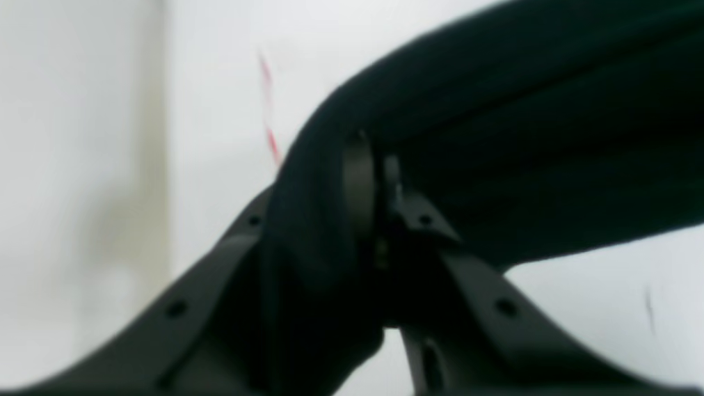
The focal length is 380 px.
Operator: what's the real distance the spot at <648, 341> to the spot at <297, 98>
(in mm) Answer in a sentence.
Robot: A string stretched from the spot at <648, 341> to the spot at <297, 98> would measure 389 mm.
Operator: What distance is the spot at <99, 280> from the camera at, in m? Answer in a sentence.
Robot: In camera coordinates, the spot at <99, 280> has a depth of 0.497 m.
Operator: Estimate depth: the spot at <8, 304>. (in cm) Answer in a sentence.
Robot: The spot at <8, 304> sits 42.4 cm from the camera.
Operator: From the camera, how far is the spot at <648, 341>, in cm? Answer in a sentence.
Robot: The spot at <648, 341> appears at a camera distance of 29.2 cm.
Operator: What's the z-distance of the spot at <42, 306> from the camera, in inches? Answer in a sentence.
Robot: In camera coordinates, the spot at <42, 306> has a depth of 17.7 in.
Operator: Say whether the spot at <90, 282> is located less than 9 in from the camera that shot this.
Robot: No.
